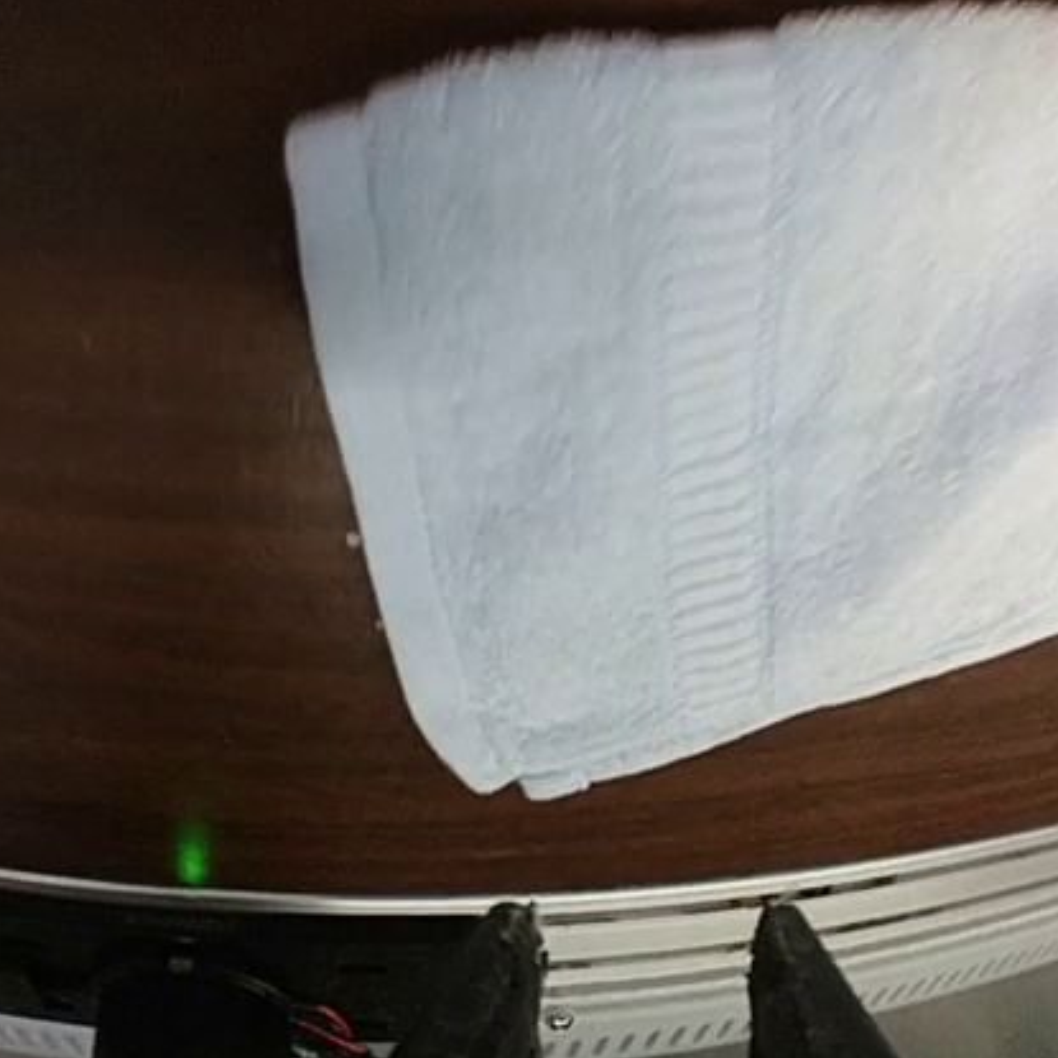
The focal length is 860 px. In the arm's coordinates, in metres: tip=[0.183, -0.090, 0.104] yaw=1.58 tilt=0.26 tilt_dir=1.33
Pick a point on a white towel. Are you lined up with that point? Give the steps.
White towel: pixel (806, 365)
Where the gripper would land: (525, 544)
Offset right in the picture: about 0.059 m
Offset up in the picture: about 0.034 m
Picture right, in the arm's axes = (cos(yaw), sin(yaw)) = (cos(1.58), sin(1.58)) = (-0.009, 1.000)
Picture up, in the arm's axes = (-sin(yaw), cos(yaw)) = (-1.000, -0.009)
Move = offset right * picture right + offset up * picture up = 0.059 * (-0.009, 1.000) + 0.034 * (-1.000, -0.009) = (-0.035, 0.059) m
Goal = tip + move = (0.183, -0.090) + (-0.035, 0.059) = (0.148, -0.031) m
Length of the move = sqrt((-0.035)^2 + 0.059^2) = 0.069 m
Lined up (within 0.02 m)? 0.069 >= 0.02, so no
